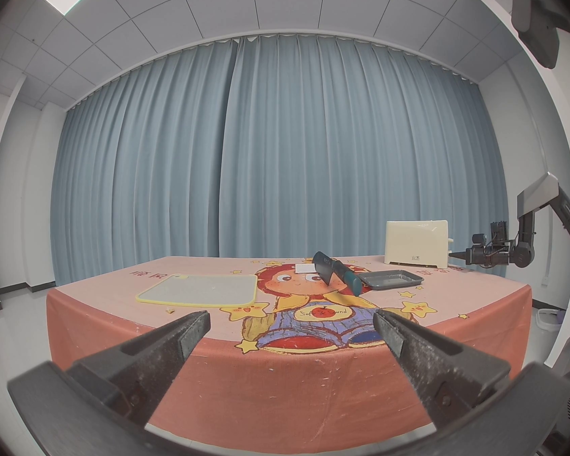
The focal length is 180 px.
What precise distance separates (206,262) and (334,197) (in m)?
0.962

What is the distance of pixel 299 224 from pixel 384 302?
38.21 inches

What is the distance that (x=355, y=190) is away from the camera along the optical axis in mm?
1229

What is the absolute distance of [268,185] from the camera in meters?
1.265

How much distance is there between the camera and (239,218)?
1260 millimetres

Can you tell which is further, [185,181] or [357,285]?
[185,181]

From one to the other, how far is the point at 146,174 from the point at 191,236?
0.714 meters

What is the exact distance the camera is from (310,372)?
0.172 m

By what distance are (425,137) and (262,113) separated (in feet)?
4.763

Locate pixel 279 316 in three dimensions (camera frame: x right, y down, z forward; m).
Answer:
(-0.009, 0.143, 0.270)

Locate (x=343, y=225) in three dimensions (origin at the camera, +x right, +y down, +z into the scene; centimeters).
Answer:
(42.4, -2.0, 125.7)

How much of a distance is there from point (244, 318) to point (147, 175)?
1.606m

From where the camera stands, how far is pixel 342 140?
1265mm

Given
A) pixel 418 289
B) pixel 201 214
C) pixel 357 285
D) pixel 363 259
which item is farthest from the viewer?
pixel 201 214

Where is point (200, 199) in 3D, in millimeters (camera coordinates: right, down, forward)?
(-623, -213, 1235)

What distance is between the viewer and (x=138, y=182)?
49.56 inches

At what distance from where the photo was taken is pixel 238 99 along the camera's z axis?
1.238 metres

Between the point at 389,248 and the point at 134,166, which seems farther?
the point at 134,166

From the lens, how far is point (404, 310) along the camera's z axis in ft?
0.823

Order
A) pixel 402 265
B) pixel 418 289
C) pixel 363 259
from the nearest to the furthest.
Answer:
pixel 418 289 < pixel 402 265 < pixel 363 259

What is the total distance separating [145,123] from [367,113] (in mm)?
1980

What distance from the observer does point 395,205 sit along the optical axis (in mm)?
1253

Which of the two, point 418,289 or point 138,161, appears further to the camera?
point 138,161
